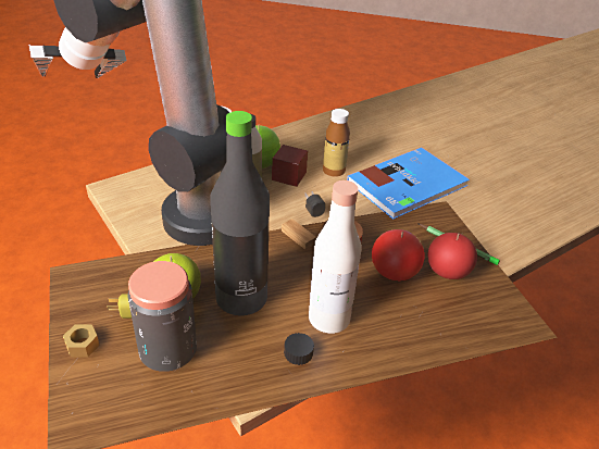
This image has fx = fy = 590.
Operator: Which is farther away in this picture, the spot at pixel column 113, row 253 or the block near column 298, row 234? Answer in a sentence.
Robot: Of the two, the spot at pixel column 113, row 253 and the block near column 298, row 234, the farther is the spot at pixel column 113, row 253.
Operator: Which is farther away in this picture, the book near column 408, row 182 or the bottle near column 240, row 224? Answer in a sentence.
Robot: Of the two, the book near column 408, row 182 and the bottle near column 240, row 224, the farther is the book.
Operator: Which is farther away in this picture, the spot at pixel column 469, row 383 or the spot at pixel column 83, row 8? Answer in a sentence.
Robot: Of the two, the spot at pixel column 469, row 383 and the spot at pixel column 83, row 8, the farther is the spot at pixel column 469, row 383.
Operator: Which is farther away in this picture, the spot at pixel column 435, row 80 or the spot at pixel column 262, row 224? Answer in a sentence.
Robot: Of the two, the spot at pixel column 435, row 80 and the spot at pixel column 262, row 224, the farther is the spot at pixel column 435, row 80.
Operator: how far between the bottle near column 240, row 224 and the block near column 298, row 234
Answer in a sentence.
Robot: The estimated distance from the block near column 298, row 234 to the bottle near column 240, row 224 is 24.1 cm.
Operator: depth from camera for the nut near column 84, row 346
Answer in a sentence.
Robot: From where the picture was taken, the nut near column 84, row 346 is about 76.3 cm away.
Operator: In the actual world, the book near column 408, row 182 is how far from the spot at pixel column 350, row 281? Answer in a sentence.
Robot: The estimated distance from the spot at pixel column 350, row 281 to the book near column 408, row 182 is 37.8 cm.
